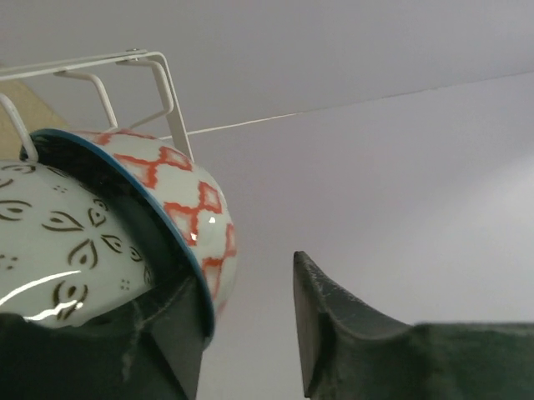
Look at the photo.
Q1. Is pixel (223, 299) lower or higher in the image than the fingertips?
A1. lower

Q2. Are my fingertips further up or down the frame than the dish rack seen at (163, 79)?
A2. down

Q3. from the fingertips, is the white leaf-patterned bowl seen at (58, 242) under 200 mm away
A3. yes

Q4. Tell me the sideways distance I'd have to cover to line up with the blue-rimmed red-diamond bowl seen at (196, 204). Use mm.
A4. left: 19 mm

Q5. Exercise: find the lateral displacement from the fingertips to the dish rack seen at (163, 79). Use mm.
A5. left: 53 mm

